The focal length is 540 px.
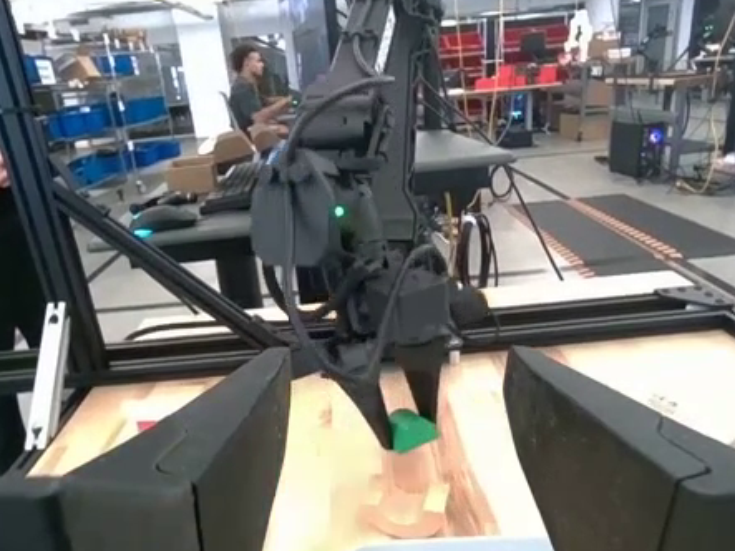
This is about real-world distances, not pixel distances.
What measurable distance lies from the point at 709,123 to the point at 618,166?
0.786 meters

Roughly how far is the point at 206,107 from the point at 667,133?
3.829 meters

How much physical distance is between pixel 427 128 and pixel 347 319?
1.079 metres

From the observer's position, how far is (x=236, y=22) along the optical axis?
4.249 meters

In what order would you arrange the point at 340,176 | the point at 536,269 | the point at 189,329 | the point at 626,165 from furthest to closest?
1. the point at 626,165
2. the point at 536,269
3. the point at 189,329
4. the point at 340,176

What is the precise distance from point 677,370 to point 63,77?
15.426ft

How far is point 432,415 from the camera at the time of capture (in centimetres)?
44.1

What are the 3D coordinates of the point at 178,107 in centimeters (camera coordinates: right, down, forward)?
(-160.2, -142.4, 447.2)

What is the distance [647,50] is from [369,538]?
5.058 m

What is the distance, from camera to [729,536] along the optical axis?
0.170 ft

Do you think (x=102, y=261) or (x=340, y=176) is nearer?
(x=340, y=176)

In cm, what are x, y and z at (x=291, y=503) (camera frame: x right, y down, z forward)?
(-6.0, 17.9, 41.7)

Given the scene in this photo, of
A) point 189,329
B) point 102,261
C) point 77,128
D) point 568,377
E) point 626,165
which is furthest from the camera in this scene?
point 626,165

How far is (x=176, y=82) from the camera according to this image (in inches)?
174.28

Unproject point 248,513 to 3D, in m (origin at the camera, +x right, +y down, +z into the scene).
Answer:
(-0.017, 0.035, 0.077)

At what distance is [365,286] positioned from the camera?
0.390 metres

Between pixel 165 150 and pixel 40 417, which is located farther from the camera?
pixel 165 150

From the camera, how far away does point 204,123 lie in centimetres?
440.2

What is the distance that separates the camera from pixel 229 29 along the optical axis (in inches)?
167.70

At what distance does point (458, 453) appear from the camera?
0.458 meters

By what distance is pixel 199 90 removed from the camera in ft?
14.247

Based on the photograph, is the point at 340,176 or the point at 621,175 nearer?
the point at 340,176

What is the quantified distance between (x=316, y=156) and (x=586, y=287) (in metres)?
0.513
